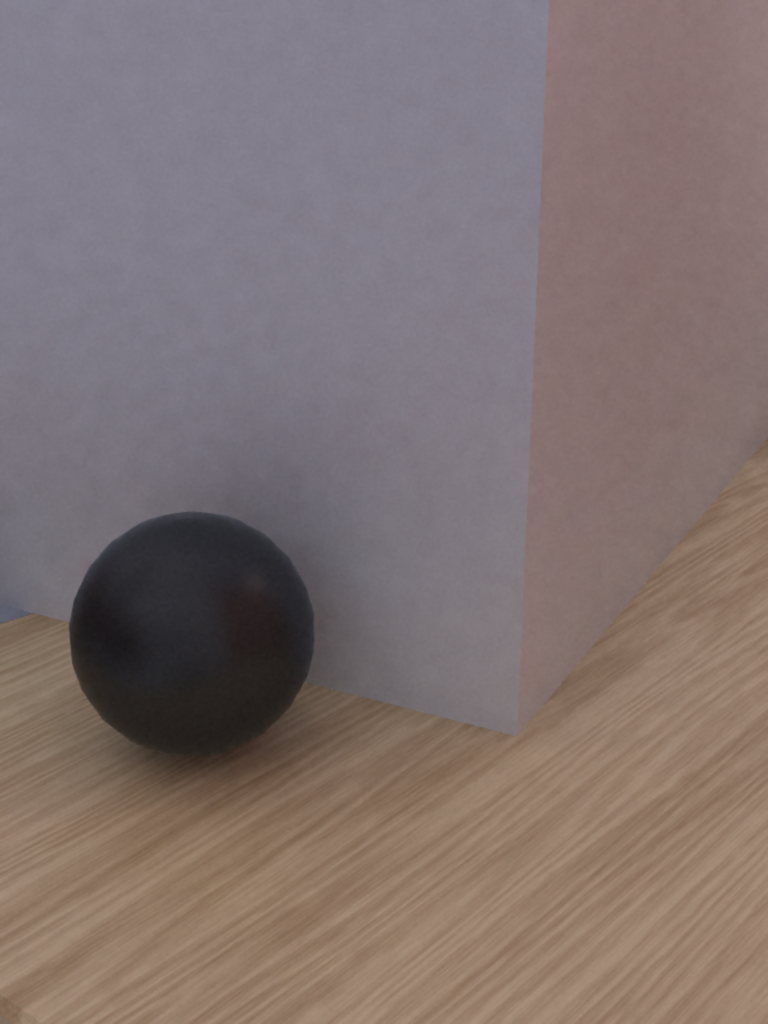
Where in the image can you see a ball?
[191,634]

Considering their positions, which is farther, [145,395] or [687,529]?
[687,529]

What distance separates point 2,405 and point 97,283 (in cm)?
5.1

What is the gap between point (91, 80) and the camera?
0.355m

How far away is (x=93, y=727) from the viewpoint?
36.5cm

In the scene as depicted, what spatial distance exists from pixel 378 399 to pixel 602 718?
9.8cm

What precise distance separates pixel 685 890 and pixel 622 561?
129 millimetres

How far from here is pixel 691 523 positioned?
48.4cm

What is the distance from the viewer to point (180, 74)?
0.344 metres

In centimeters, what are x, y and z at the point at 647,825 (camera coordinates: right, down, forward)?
(5.8, 6.8, 32.7)

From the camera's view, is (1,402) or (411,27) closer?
(411,27)

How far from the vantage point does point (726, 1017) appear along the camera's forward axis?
0.888 feet

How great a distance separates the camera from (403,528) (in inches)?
14.06

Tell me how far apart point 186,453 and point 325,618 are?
0.055 metres

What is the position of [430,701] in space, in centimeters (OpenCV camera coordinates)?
(1.1, 4.7, 37.0)

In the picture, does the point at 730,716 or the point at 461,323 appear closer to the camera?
the point at 461,323

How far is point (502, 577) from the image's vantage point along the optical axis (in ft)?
1.145

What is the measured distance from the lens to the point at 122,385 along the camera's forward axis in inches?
15.03
